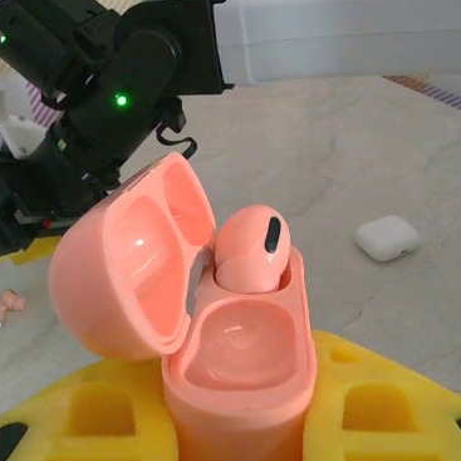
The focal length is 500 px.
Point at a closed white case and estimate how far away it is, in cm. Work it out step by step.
Position in the image: (387, 239)
Endpoints: (359, 248), (415, 228)
Size in the image = sqrt((415 - 359)^2 + (248 - 228)^2) = 59 px
Actual size: about 6.0 cm
Depth = focal length * actual size / size in the image = 500 * 6.0 / 59 = 50.8 cm
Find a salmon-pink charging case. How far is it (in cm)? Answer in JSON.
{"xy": [240, 361], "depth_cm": 6.9}
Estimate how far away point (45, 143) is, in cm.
34.7
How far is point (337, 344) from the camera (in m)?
0.079
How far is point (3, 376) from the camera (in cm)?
35.7
